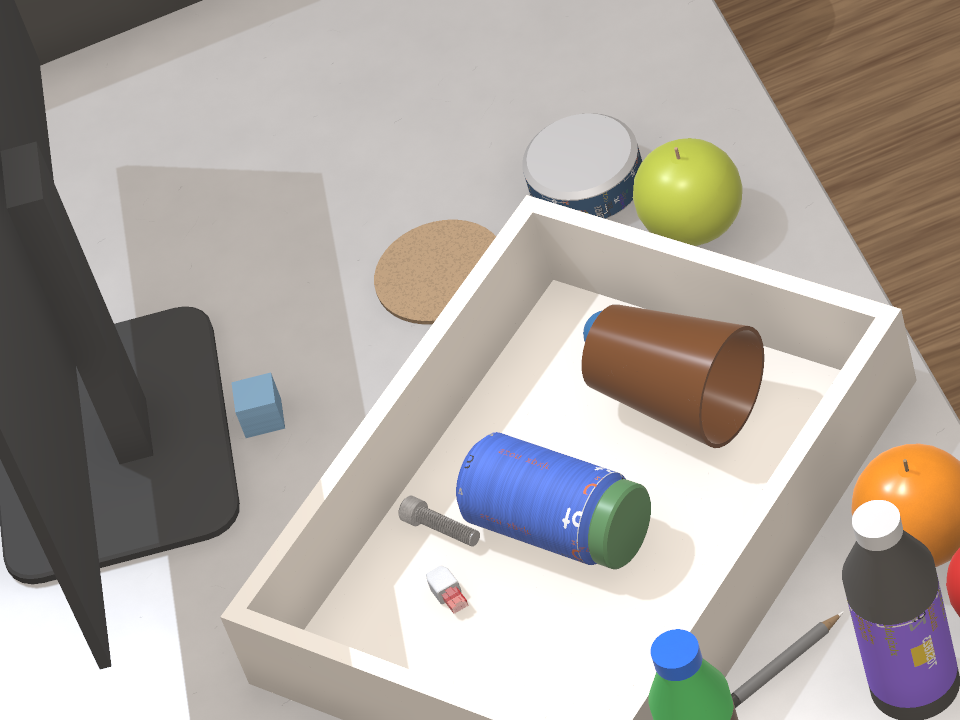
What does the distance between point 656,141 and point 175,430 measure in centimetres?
41.5

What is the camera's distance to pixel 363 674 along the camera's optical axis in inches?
109.35

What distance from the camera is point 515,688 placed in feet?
9.282

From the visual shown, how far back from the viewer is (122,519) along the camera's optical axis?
2.991 metres

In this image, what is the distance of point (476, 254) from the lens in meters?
3.092

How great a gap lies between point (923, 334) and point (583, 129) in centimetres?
87.8

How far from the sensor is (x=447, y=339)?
295.6 cm

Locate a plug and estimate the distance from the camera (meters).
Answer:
(446, 588), 2.880 meters

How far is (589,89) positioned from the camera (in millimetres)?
3182

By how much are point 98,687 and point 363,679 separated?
0.224m

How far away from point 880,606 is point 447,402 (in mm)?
439

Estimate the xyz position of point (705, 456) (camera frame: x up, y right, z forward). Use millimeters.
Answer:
(-66, 154, 2923)

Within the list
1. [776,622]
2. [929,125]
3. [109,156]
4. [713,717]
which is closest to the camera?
[713,717]

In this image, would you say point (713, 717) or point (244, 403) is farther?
point (244, 403)

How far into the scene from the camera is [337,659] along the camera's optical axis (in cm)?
278.4

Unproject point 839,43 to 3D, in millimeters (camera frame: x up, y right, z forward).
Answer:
(308, 350, 4173)

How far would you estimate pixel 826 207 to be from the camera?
120.20 inches

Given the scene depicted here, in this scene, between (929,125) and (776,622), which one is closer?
(776,622)

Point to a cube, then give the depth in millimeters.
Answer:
(258, 405), 3008 millimeters
